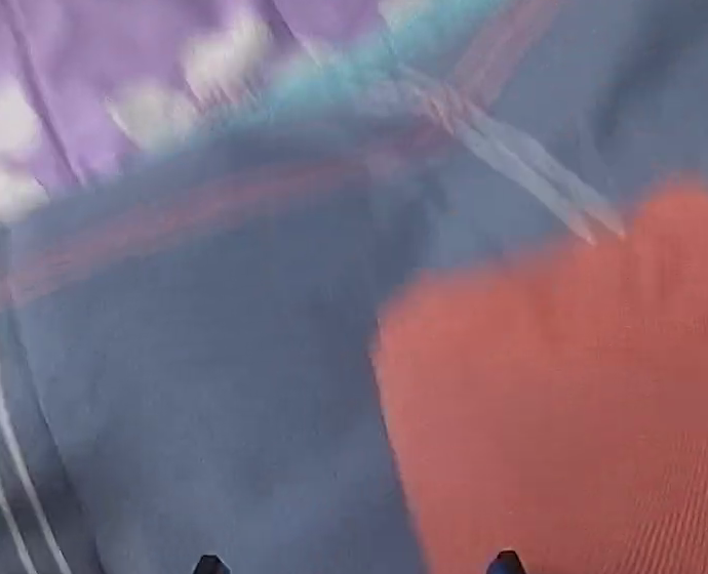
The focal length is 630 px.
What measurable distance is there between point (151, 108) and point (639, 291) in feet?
1.54

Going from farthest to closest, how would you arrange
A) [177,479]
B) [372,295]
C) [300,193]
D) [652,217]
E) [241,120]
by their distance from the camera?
[241,120]
[300,193]
[372,295]
[652,217]
[177,479]

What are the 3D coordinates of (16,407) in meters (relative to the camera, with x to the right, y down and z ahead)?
(-0.157, 0.050, 0.260)

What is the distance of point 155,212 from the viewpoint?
35.2cm

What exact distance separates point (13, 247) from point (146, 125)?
238 millimetres

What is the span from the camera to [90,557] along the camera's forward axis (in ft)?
0.74

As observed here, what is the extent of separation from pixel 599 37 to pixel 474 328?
226 mm

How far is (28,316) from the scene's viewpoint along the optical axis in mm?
292

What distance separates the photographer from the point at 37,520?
0.765ft

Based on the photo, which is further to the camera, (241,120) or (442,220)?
(241,120)

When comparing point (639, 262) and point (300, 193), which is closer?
point (639, 262)

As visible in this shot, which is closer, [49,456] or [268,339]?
[49,456]

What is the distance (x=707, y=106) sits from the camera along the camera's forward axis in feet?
1.03

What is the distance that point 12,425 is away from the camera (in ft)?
0.83

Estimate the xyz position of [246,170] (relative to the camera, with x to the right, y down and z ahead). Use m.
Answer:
(-0.065, -0.073, 0.383)

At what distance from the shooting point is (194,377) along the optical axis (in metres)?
0.28

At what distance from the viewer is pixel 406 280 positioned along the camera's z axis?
0.33m

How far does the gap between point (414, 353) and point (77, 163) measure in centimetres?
41.5

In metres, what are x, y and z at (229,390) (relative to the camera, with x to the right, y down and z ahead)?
(-0.056, 0.045, 0.278)

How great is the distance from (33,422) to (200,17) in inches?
18.40

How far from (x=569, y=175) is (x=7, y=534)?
0.33 metres

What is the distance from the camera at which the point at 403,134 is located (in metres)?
0.40

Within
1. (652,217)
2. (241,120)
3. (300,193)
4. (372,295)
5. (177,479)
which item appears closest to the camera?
(177,479)
